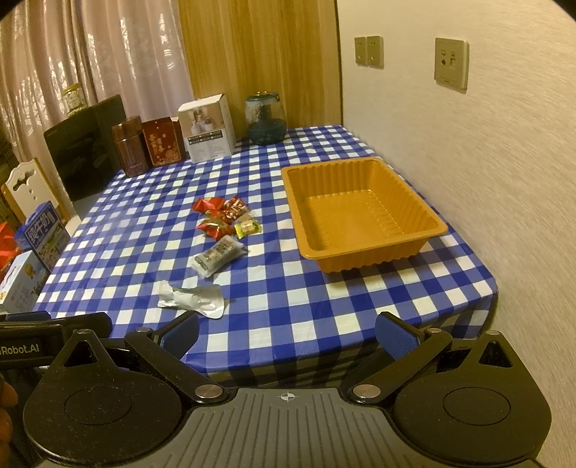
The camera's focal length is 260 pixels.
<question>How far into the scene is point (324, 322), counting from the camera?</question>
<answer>0.333 m</answer>
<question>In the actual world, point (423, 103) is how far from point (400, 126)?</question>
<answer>0.114 m</answer>
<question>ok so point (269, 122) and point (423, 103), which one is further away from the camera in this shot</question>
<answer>point (269, 122)</answer>
